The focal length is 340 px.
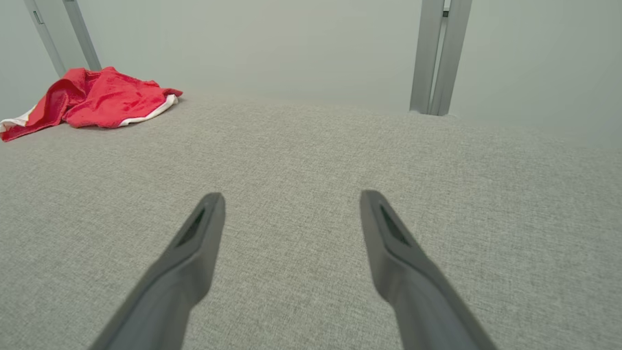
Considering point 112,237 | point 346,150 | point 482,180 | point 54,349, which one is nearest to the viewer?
point 54,349

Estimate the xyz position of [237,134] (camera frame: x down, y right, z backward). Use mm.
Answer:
(-45, -82, -376)

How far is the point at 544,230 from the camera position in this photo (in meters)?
0.24

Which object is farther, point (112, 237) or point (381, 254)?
point (112, 237)

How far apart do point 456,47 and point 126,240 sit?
621 mm

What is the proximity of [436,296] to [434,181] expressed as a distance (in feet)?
0.75

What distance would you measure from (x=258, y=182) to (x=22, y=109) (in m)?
1.00

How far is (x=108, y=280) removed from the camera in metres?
0.22

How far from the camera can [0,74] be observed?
2.709 feet

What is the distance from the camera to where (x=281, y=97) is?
2.738 ft

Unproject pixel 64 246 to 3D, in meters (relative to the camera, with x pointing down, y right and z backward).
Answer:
(0.057, -0.194, -0.249)

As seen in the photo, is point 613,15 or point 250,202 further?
point 613,15

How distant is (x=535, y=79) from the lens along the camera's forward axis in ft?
2.00

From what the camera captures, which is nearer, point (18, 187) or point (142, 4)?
point (18, 187)

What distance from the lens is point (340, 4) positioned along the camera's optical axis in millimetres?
665

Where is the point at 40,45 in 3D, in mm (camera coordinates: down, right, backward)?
(-383, -796, -910)

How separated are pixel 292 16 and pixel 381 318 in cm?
67.1

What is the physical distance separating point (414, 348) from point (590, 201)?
26.9cm

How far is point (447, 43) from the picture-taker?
2.078ft

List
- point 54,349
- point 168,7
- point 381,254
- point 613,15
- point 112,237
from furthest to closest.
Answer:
point 168,7
point 613,15
point 112,237
point 54,349
point 381,254

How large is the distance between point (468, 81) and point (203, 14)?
0.61 metres

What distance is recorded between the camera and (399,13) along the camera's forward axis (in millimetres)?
634

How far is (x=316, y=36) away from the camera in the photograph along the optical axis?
0.72 meters
